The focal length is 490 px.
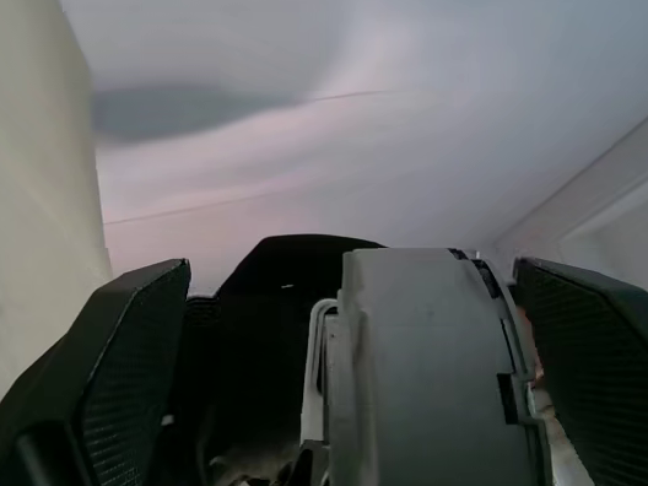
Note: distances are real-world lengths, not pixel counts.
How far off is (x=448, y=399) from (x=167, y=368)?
0.055m

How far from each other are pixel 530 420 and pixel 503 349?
1.4cm

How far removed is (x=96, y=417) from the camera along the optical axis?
0.061 metres

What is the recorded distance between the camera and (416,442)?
0.298 feet

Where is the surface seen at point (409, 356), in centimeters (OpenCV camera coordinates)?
(1.7, 2.3, 9.9)

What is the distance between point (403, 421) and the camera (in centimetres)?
9.2

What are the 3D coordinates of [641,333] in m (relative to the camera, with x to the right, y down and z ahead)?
(0.047, 0.013, 0.072)

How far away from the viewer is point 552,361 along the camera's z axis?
3.90 inches

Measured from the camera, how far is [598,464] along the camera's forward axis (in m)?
0.081

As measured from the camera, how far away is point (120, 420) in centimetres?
6.8

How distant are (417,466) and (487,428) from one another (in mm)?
16

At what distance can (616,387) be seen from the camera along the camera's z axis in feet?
0.247

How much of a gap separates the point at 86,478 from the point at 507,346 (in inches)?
3.14

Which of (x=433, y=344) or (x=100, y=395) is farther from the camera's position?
(x=433, y=344)

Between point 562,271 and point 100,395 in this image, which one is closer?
point 100,395

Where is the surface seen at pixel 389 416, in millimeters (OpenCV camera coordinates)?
(12, 33, 93)

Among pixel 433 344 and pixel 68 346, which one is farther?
pixel 433 344

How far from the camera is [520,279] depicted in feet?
0.370

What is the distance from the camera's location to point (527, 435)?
9.2cm

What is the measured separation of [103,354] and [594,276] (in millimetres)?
87
